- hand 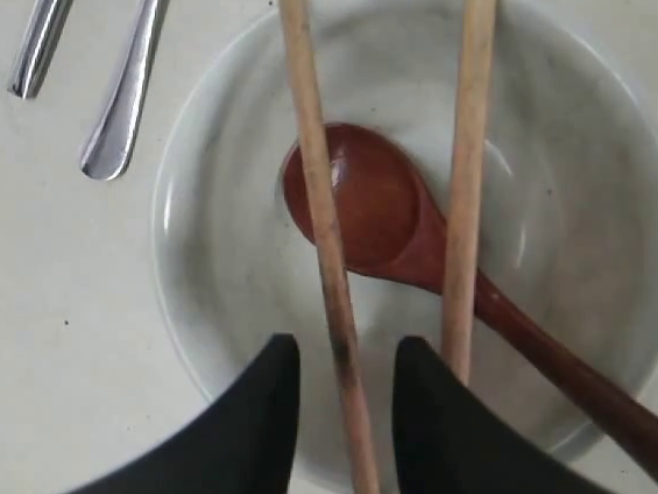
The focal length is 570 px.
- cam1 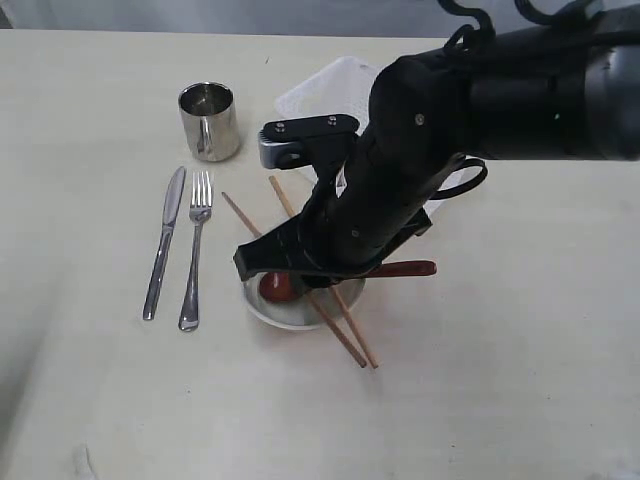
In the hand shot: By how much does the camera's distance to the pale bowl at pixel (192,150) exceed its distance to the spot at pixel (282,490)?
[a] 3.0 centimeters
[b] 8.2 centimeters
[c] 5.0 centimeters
c
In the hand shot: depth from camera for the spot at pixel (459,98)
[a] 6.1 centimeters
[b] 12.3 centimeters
b
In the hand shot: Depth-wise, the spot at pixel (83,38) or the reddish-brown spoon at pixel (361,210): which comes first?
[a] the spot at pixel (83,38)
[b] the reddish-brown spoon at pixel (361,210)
b
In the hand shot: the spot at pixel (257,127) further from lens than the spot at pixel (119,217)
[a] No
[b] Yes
a
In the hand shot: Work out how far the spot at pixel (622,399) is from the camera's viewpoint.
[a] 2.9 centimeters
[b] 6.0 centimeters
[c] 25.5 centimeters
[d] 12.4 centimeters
d
